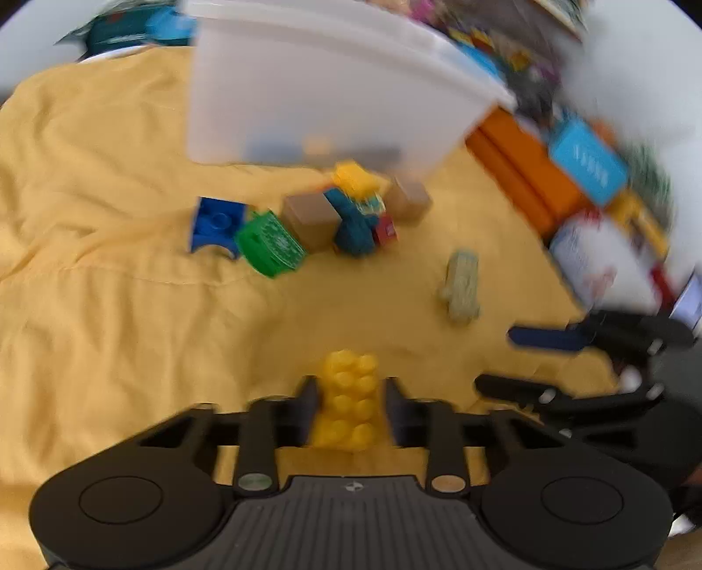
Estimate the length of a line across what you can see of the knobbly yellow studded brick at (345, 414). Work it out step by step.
Actual span ≈ 4.4 cm
Endpoints: (342, 451), (352, 351)
Span in pixels = √((352 - 342)² + (451 - 351)²) = 100 px
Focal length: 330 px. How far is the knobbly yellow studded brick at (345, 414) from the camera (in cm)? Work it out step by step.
Distance from the camera = focal length · actual span / span in pixels = 330 · 4.4 / 100 = 14.5 cm
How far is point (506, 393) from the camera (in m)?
0.167
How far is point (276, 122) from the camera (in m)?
0.204
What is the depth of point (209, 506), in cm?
5.0
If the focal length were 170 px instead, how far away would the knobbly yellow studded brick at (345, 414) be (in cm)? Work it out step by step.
Distance from the camera = focal length · actual span / span in pixels = 170 · 4.4 / 100 = 7.5 cm
